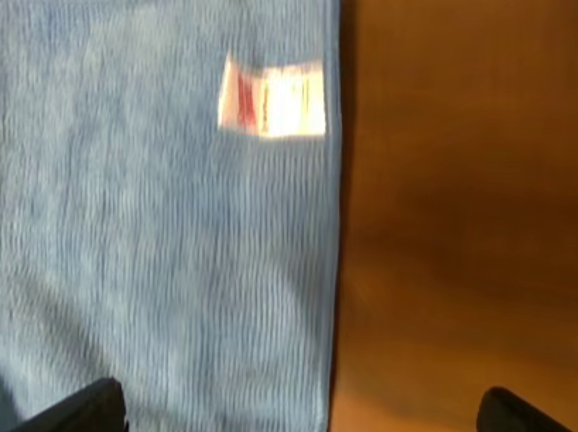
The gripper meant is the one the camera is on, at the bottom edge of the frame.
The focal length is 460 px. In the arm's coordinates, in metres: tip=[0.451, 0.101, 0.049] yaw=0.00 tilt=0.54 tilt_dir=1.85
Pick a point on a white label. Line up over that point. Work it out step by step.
White label: pixel (270, 99)
Where the gripper would land: (327, 373)
Offset right in the picture ≈ -0.020 m
Offset up in the picture ≈ 0.092 m
Picture right, in the arm's axes = (cos(yaw), sin(yaw)) = (cos(0.00), sin(0.00)) = (1.000, 0.000)
Picture up, in the arm's axes = (-sin(yaw), cos(yaw)) = (0.000, 1.000)
Move = offset right · picture right + offset up · picture up = -0.020 · (1.000, 0.000) + 0.092 · (0.000, 1.000) = (-0.020, 0.092) m
Goal = tip + move = (0.451, 0.101) + (-0.020, 0.092) = (0.431, 0.193) m
Length of the move = √((-0.020)² + 0.092²) = 0.094 m
Lined up to begin with (within 0.02 m)? 0.094 ≥ 0.02, so no
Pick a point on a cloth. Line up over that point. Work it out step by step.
Cloth: pixel (95, 237)
Where the gripper would land: (327, 373)
Offset right in the picture ≈ -0.084 m
Offset up in the picture ≈ 0.045 m
Picture right, in the arm's axes = (cos(yaw), sin(yaw)) = (cos(0.00), sin(0.00)) = (1.000, 0.000)
Picture up, in the arm's axes = (-sin(yaw), cos(yaw)) = (0.000, 1.000)
Move = offset right · picture right + offset up · picture up = -0.084 · (1.000, 0.000) + 0.045 · (0.000, 1.000) = (-0.084, 0.045) m
Goal = tip + move = (0.451, 0.101) + (-0.084, 0.045) = (0.367, 0.146) m
Length of the move = √((-0.084)² + 0.045²) = 0.095 m
Lined up to begin with (within 0.02 m)? 0.095 ≥ 0.02, so no
